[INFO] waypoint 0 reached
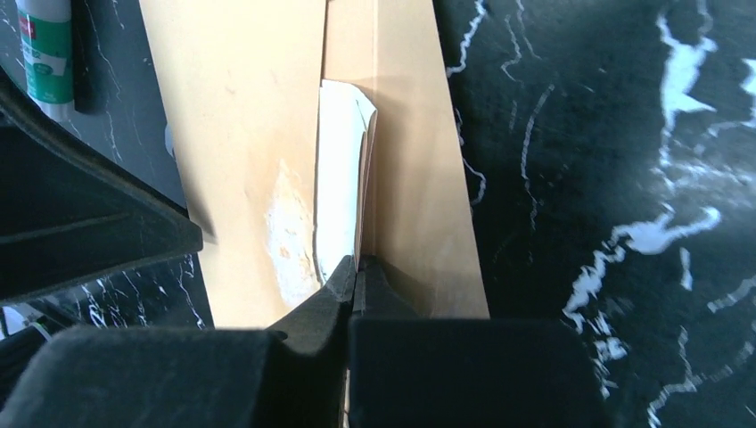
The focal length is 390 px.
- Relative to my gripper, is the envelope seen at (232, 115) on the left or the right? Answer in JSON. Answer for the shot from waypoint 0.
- {"estimate": "left"}
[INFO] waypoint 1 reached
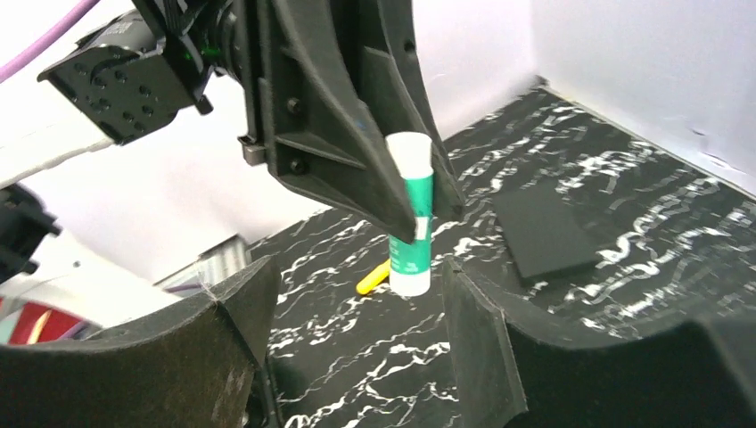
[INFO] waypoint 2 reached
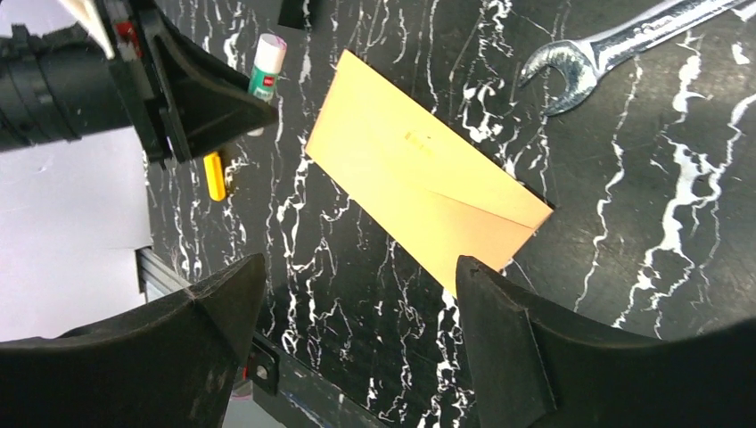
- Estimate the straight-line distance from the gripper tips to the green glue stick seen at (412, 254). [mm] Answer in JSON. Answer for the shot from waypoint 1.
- {"estimate_mm": 33}
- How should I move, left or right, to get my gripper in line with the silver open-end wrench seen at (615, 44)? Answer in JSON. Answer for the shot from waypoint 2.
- {"estimate": "right"}
